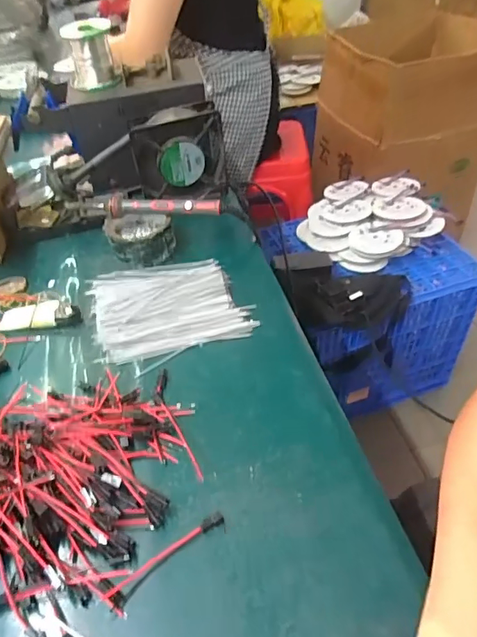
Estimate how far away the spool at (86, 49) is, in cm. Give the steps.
Opposite edges: (83, 18), (100, 90)
Real size ≈ 9.7 cm
Size in pixels = √((100 - 83)² + (90 - 18)²) = 74 px
Focal length ≈ 470 px
Depth = focal length × real size / size in pixels = 470 × 9.7 / 74 = 61.6 cm
